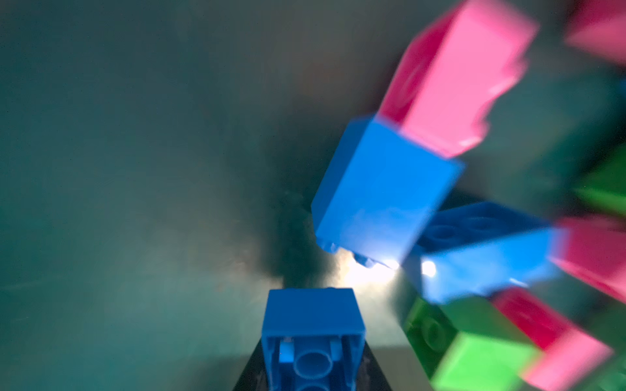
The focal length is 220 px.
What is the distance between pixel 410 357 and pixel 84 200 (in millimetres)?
195

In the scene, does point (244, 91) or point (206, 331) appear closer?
point (244, 91)

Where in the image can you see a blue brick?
[313,335]

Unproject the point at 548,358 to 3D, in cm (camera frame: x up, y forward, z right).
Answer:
(-6.5, 9.9, 10.9)

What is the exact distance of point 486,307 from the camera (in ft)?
0.369

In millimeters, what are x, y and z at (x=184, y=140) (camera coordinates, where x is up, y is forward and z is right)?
(26, 92, -53)

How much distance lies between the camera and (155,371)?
0.451ft

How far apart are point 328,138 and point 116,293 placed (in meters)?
0.133

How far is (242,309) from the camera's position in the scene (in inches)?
4.82

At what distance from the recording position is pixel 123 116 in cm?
8.8

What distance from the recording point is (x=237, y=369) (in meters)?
0.139

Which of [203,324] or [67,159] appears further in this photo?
[203,324]

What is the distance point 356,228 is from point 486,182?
2.95 inches

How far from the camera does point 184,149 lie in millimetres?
93

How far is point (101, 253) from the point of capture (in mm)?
109

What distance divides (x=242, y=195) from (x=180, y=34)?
0.197ft

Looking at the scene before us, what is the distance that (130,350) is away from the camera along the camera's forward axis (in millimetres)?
131
